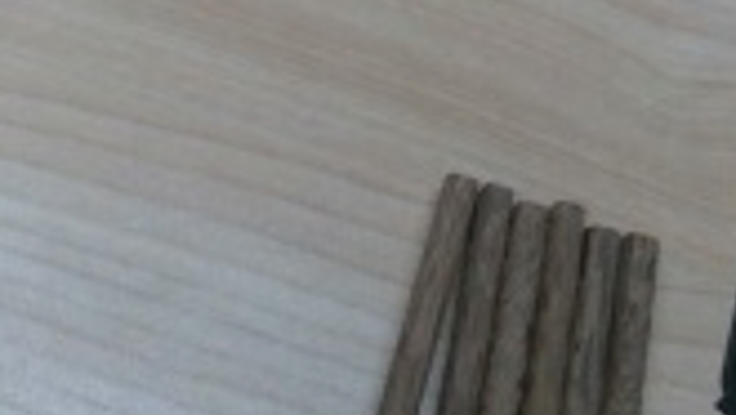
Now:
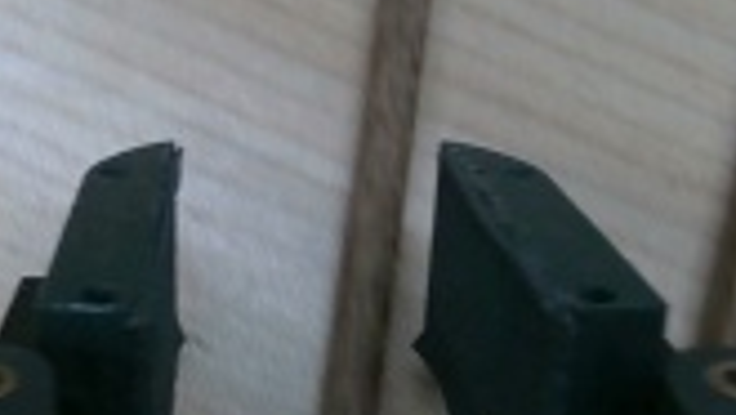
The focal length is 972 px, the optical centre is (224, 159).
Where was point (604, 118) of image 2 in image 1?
[330, 397]
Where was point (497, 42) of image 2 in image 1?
[250, 347]
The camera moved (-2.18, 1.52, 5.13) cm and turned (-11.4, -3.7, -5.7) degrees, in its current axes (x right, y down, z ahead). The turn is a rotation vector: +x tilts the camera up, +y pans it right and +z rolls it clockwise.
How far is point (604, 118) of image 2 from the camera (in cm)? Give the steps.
Same point in image 1: (330, 397)
Lens distortion: small
Corrected for the turn = (330, 397) rotated by (11.4, 3.7, 5.7) degrees = (376, 213)
Shift in x = 376 - 604 = -228 px
Pixels from centre = 376 - 224 = 152 px
Depth = (focal length × move right - pixels from centre × move ahead) / shift = (972 × (-2.18) - 152 × 5.13) / (-228) = (-2118.96 - 779.76) / (-228) = -2898.72 / (-228) = 12.7 cm
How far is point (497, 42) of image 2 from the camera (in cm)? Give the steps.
Same point in image 1: (250, 347)
Lens distortion: small
Corrected for the turn = (250, 347) rotated by (11.4, 3.7, 5.7) degrees = (303, 157)
Shift in x = 303 - 497 = -194 px
Pixels from centre = 303 - 224 = 79 px
Depth = (focal length × move right - pixels from centre × move ahead) / shift = (972 × (-2.18) - 79 × 5.13) / (-194) = (-2118.96 - 405.27) / (-194) = -2524.23 / (-194) = 13.0 cm
